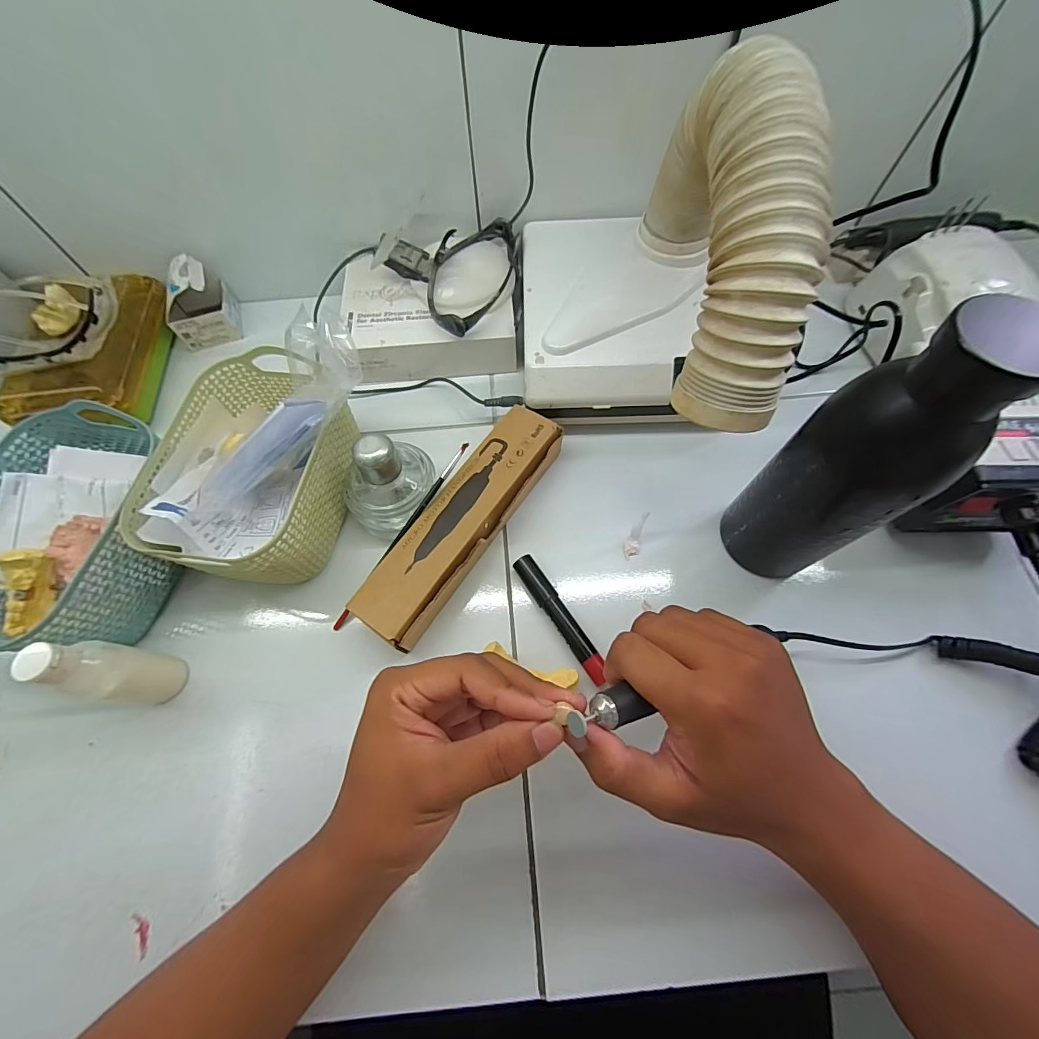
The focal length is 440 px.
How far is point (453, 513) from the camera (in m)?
0.328
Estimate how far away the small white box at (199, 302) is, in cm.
44.5
